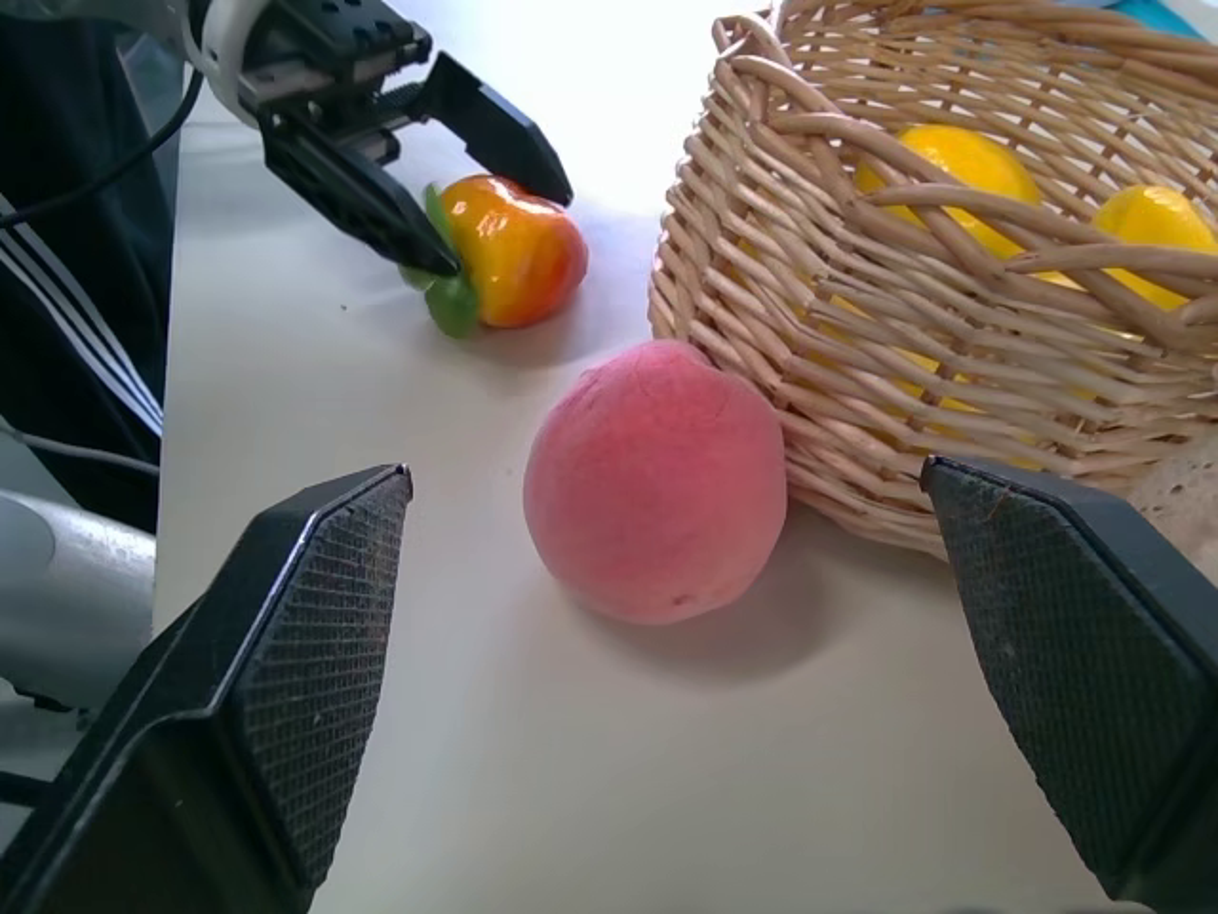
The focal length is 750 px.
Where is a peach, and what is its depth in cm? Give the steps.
Position in the image: (657, 475)
Opposite edges: (582, 601), (732, 376)
Apparent size = √((732 − 582)² + (601 − 376)²) = 270 px
Real size ≈ 6.8 cm
Depth = focal length × real size / apparent size = 750 × 6.8 / 270 = 18.9 cm
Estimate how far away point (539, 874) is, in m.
0.17
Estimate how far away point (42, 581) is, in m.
0.37
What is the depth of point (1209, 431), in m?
0.16
